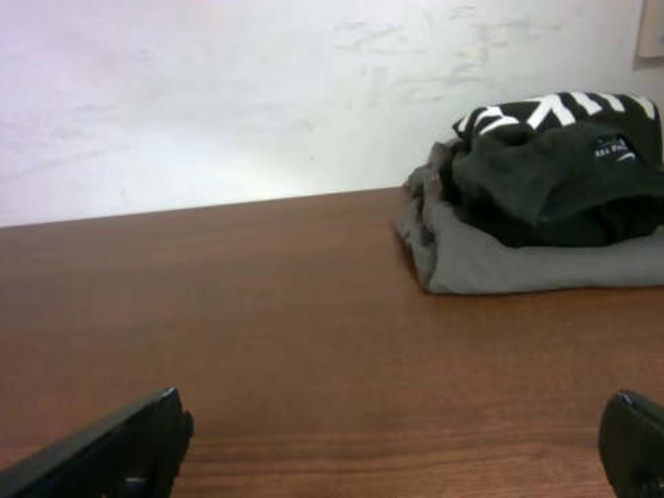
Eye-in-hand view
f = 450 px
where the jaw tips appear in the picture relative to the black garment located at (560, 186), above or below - Below.
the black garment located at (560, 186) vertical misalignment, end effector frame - Down 42 millimetres.
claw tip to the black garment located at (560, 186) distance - 343 millimetres.
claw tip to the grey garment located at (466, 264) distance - 300 millimetres.
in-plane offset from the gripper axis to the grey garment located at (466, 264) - Right 62 millimetres, then down 103 millimetres.
